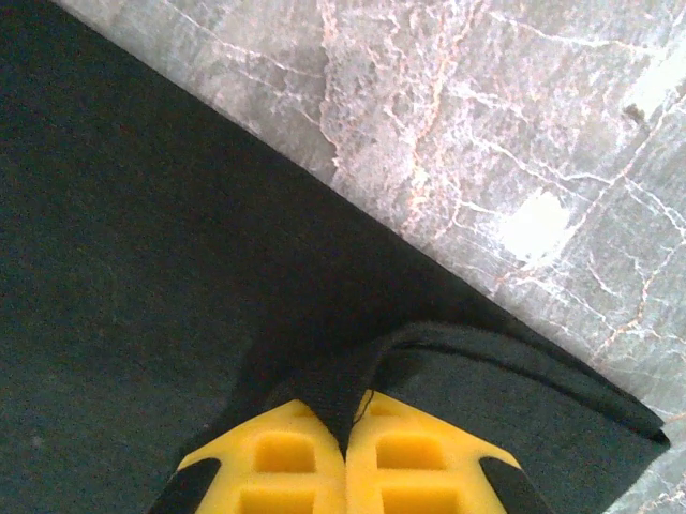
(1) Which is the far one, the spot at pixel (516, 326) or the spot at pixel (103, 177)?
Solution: The spot at pixel (516, 326).
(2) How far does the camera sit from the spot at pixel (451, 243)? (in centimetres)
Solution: Roughly 10.7 centimetres.
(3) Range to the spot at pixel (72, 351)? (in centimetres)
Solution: Roughly 10.7 centimetres.
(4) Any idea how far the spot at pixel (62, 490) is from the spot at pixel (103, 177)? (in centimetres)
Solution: Roughly 9.5 centimetres.
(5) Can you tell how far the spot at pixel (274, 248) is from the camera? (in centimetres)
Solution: Roughly 10.2 centimetres.
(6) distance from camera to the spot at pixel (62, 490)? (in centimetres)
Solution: Roughly 12.1 centimetres.
